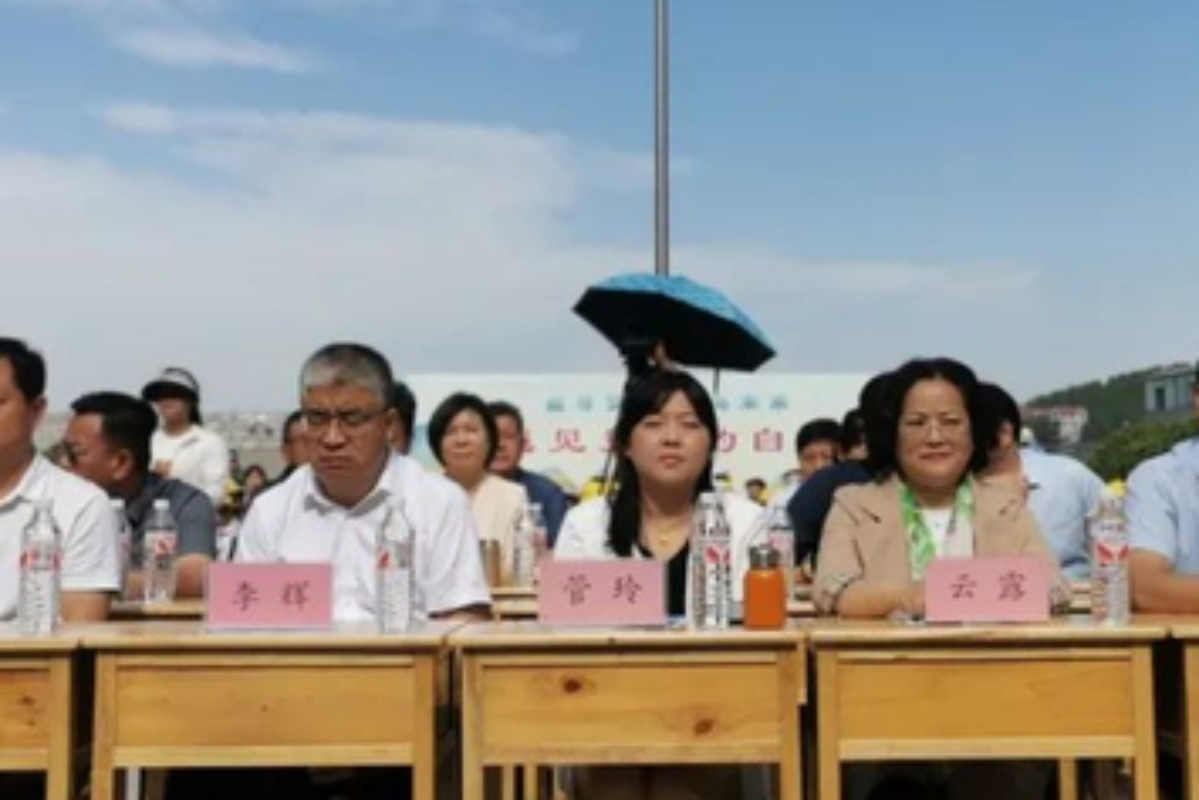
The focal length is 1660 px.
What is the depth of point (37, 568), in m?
3.12
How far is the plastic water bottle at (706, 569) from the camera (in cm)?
311.7
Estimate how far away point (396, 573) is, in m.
3.15
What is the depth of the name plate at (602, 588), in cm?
309.0
